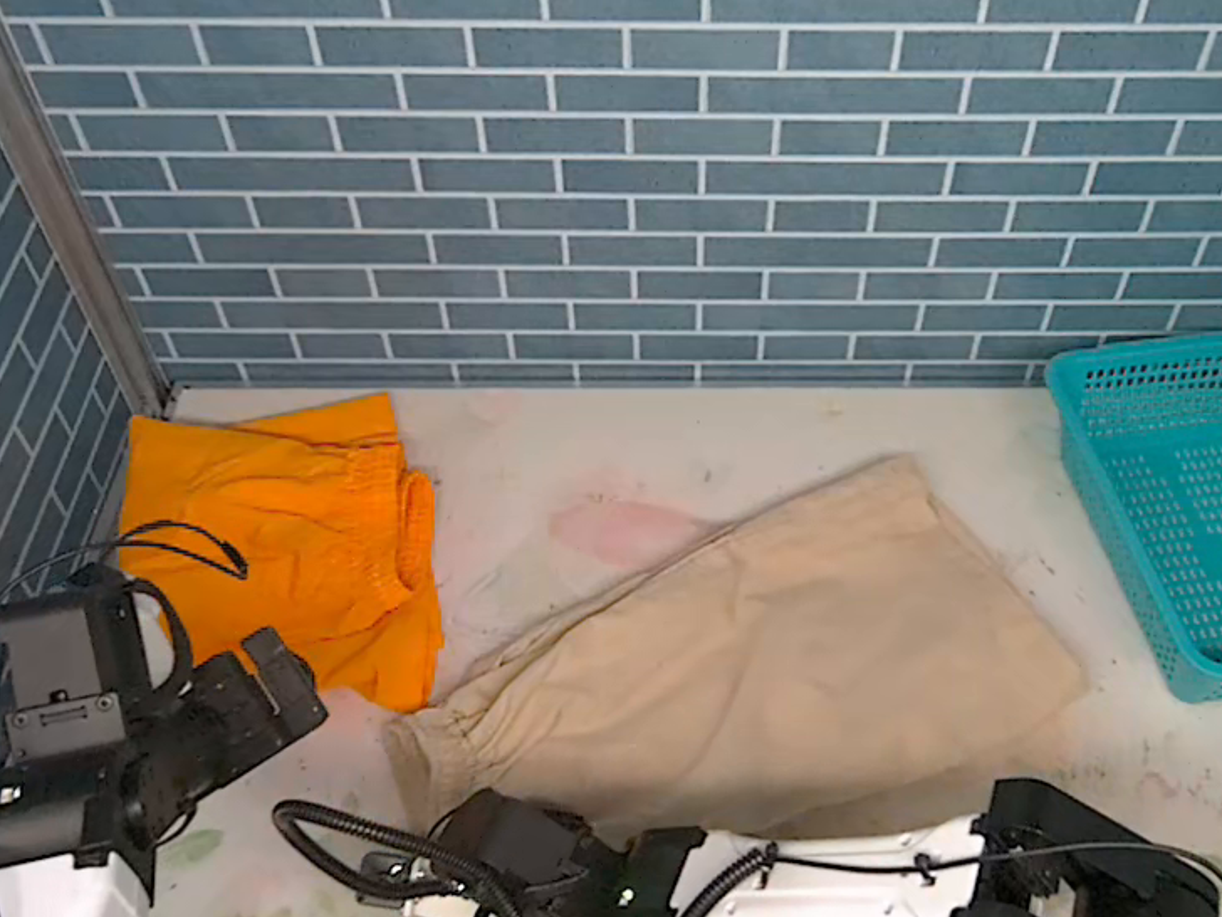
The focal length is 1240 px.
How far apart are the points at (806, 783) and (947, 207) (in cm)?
53.5
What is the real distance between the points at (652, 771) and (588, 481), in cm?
33.9
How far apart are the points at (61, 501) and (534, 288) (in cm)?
47.8
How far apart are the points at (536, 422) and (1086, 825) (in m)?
0.799
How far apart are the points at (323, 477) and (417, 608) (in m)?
0.156
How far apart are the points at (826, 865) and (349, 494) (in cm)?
64.9
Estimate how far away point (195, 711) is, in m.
0.688
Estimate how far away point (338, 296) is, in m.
1.209
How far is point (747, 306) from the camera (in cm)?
121.2
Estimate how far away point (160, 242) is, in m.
1.151
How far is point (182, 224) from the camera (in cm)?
113.9
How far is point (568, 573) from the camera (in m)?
1.113
